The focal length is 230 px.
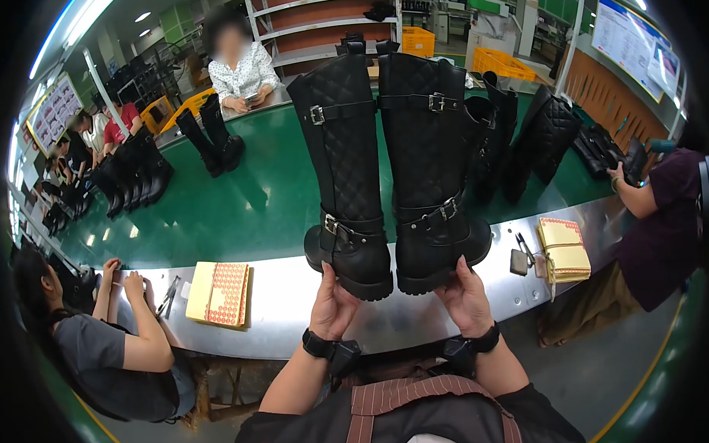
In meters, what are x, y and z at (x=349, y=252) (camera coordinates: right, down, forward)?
(-0.007, 0.042, 0.314)

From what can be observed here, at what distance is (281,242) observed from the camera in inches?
23.54

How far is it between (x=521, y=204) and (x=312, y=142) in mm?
677

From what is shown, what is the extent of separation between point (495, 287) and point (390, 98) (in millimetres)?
464

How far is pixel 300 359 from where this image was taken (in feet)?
1.07

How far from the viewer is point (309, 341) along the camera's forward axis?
328 millimetres

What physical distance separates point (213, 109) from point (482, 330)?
0.93m

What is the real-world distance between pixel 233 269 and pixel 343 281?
33.4 cm

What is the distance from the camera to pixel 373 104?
0.23 metres

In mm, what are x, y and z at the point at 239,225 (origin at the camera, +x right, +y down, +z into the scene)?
(-344, 13, 638)

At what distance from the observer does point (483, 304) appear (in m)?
0.29

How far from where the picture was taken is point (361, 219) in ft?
0.96

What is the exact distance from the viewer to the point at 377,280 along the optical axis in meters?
0.30

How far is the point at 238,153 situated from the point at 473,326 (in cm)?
91.9

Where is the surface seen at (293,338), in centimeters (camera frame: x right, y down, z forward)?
(-12.9, 24.4, 43.3)

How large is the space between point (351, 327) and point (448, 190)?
376mm

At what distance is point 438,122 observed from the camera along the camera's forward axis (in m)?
0.25

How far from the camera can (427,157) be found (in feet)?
0.87
